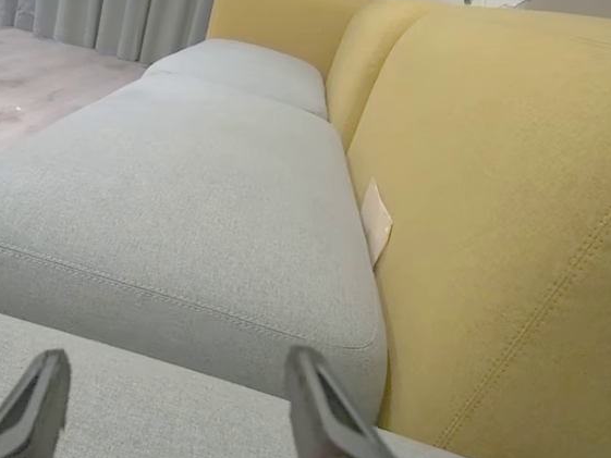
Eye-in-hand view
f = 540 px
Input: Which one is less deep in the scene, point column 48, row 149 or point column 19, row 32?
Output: Point column 48, row 149
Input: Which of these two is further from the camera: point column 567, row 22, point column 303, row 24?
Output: Point column 303, row 24
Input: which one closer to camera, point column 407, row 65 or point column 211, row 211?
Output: Point column 211, row 211
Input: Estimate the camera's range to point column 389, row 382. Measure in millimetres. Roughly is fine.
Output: Approx. 614 mm
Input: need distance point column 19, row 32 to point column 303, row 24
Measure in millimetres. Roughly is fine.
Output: Approx. 1913 mm
